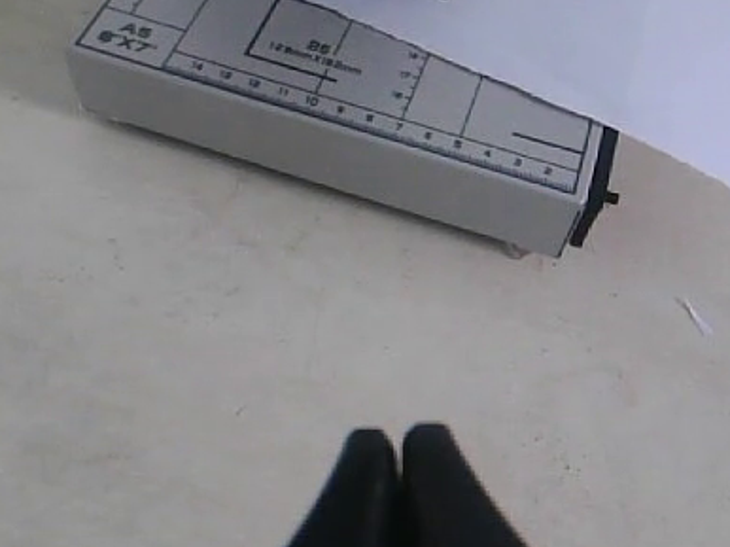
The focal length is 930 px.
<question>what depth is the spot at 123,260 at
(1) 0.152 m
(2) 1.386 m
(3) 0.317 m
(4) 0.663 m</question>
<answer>(3)</answer>
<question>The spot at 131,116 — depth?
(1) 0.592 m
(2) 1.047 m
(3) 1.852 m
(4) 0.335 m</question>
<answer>(4)</answer>
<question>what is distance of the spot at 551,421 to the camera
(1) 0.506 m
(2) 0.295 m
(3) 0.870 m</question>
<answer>(2)</answer>
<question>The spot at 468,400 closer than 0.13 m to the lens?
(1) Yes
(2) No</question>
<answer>(2)</answer>
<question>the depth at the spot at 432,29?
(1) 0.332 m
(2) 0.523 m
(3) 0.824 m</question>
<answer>(1)</answer>
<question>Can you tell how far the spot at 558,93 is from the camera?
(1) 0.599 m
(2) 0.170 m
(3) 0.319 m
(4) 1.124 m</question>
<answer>(3)</answer>
